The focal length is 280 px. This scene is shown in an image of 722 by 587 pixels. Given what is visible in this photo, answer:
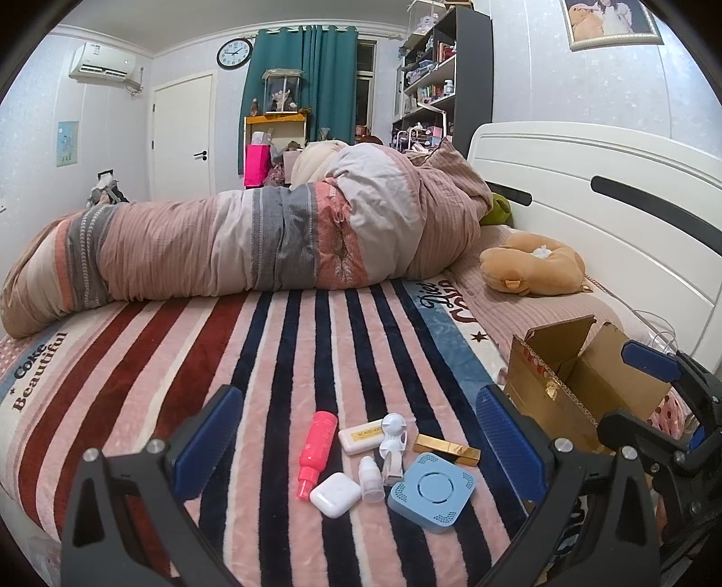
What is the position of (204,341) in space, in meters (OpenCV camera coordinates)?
(-0.305, 0.070, 0.476)

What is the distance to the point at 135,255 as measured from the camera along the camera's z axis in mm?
473

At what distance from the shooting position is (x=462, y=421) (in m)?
0.357

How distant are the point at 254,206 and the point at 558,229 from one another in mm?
949

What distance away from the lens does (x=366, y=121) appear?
2534 millimetres

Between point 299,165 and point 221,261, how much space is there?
5.388 feet

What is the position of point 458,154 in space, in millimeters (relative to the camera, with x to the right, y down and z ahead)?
(278, -430, 665)

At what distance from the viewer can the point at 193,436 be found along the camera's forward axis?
6.9 centimetres

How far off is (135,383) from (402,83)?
9.618 ft

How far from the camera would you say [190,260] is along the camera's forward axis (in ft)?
1.729

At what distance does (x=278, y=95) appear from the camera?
80.93 inches

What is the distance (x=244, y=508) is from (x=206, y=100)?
346.4 cm

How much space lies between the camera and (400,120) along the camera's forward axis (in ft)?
7.347

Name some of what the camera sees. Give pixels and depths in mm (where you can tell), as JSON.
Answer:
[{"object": "white headboard", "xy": [609, 208]}, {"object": "tan plush toy", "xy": [533, 267], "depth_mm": 523}, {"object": "pink spray bottle", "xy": [316, 452], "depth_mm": 285}, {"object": "small white dropper bottle", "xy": [371, 480], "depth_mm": 258}, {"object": "rolled duvet", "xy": [253, 239], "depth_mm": 566}, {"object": "white earbud case", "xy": [335, 493], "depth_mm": 246}]

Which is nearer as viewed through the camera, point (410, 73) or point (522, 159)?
point (522, 159)

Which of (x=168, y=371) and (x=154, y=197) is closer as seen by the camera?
(x=168, y=371)

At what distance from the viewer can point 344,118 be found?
2368mm

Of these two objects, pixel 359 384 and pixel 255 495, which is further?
pixel 359 384
